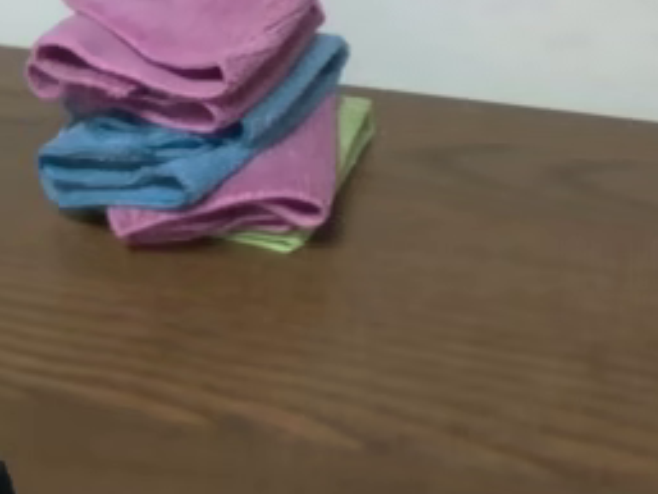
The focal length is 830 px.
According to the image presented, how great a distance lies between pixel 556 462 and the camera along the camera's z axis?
321 mm

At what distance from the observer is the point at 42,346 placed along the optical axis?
373 millimetres

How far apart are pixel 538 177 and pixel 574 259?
3.60 inches

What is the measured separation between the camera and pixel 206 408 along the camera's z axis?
34.3 cm

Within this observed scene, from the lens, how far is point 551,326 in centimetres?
39.0

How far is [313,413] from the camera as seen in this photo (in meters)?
0.342

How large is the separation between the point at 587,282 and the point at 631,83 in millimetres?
255

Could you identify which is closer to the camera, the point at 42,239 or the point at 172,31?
the point at 172,31

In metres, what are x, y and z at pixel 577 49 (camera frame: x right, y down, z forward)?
(0.187, -0.148, 0.607)

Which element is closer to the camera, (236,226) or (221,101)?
(221,101)

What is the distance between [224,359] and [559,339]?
0.503 feet

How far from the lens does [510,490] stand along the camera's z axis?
1.018 ft

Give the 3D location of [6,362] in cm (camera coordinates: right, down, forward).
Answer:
(-13.5, 4.8, 36.5)

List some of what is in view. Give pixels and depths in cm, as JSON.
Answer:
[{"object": "blue cloth", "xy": [170, 154], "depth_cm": 40.2}]

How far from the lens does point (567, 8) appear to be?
0.595m

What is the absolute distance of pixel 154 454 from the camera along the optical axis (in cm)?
32.4

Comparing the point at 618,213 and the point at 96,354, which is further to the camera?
the point at 618,213
